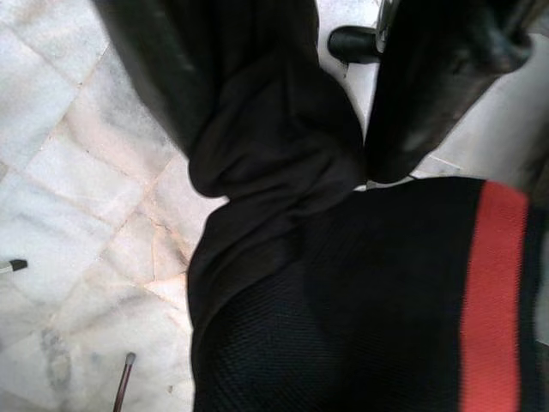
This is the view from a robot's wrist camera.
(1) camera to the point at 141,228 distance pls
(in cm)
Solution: approx. 85.0 cm
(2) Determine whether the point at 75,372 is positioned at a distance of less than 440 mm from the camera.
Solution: no
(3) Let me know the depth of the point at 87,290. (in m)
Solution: approx. 0.908 m
